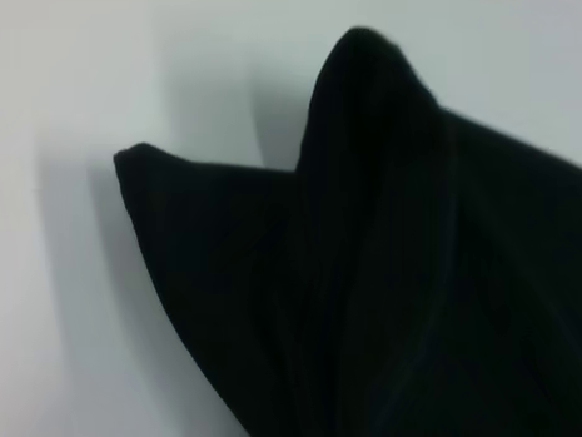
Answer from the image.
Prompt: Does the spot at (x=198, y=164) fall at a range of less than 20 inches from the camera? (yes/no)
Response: yes

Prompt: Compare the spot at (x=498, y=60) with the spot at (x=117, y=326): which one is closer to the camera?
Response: the spot at (x=117, y=326)

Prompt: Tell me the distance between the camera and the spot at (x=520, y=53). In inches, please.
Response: 15.2 inches

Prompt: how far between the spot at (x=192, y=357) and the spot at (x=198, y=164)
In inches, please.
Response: 2.7 inches

